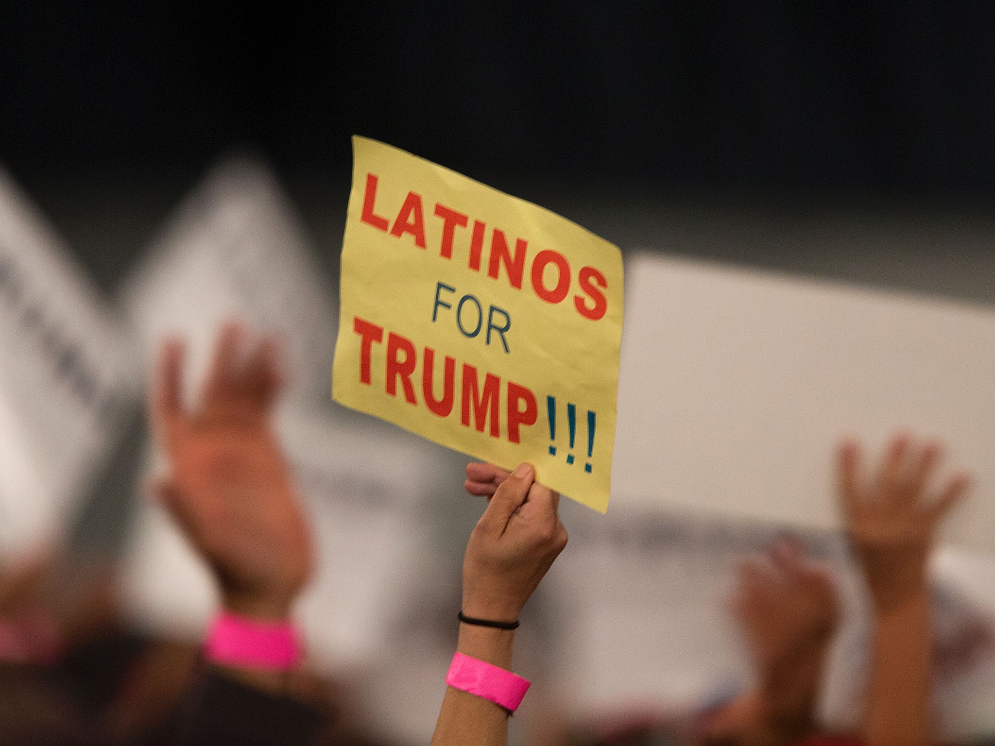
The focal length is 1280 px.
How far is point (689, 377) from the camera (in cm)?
158.5
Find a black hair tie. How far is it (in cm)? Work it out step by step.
Pixel: (488, 623)
Edges: (457, 616), (517, 627)
Apparent size = sqrt((517 - 457)^2 + (627 - 616)^2) = 61 px
Physical size ≈ 5.2 cm
Depth = focal length * physical size / apparent size = 1280 * 5.2 / 61 = 109.1 cm
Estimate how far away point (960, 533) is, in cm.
159.4
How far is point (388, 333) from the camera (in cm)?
112.9
